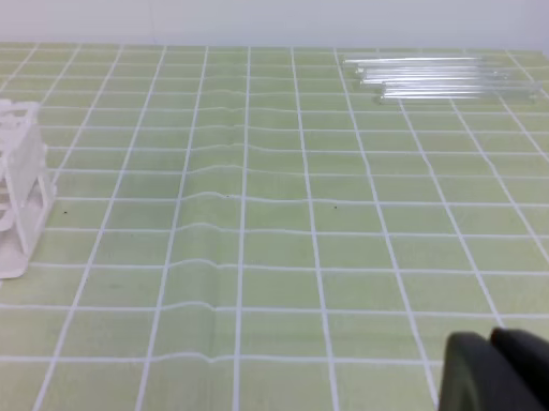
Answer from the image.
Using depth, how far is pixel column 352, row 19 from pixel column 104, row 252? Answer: 46.4 cm.
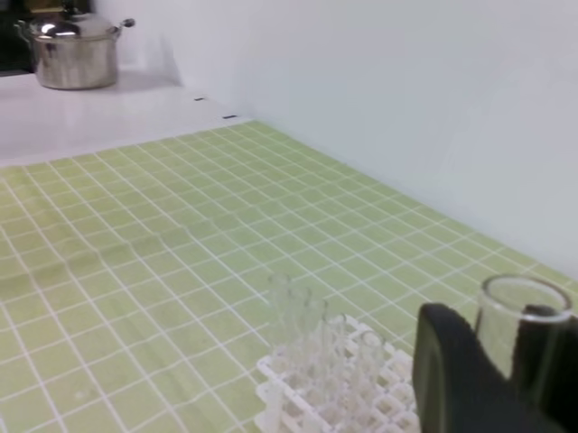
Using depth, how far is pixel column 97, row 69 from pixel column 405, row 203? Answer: 97.0 cm.
